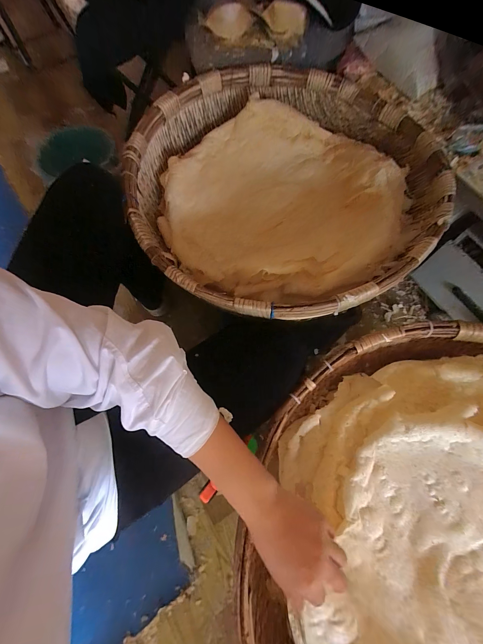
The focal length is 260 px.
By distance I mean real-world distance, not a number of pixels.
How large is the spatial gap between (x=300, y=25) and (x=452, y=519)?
3.661 feet

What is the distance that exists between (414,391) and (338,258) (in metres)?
0.300

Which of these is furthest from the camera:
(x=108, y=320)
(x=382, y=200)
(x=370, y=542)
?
(x=382, y=200)

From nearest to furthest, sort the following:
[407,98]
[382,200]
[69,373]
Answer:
[69,373], [382,200], [407,98]

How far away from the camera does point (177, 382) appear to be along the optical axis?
0.276 metres

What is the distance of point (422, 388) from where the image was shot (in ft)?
1.482

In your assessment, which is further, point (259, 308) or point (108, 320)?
point (259, 308)

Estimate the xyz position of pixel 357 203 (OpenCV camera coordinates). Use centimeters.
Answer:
(27.6, -28.2, 61.3)

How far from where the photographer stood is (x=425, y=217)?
571 mm

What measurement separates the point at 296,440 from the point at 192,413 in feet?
0.854

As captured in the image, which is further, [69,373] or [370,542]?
[370,542]

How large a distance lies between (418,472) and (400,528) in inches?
3.44

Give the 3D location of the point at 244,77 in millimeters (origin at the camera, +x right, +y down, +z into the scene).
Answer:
(9, -695, 734)

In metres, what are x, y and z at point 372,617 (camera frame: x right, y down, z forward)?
(0.181, 0.408, 0.357)

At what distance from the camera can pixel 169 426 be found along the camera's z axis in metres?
0.276

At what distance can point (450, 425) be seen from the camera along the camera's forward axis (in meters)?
0.405

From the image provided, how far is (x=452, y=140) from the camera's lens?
616 millimetres

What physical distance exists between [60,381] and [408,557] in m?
0.531

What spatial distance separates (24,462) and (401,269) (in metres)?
0.547

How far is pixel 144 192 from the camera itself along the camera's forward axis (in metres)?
0.638

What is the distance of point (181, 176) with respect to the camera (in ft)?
2.192

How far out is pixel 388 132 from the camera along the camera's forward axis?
0.698 meters

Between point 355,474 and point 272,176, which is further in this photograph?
point 272,176
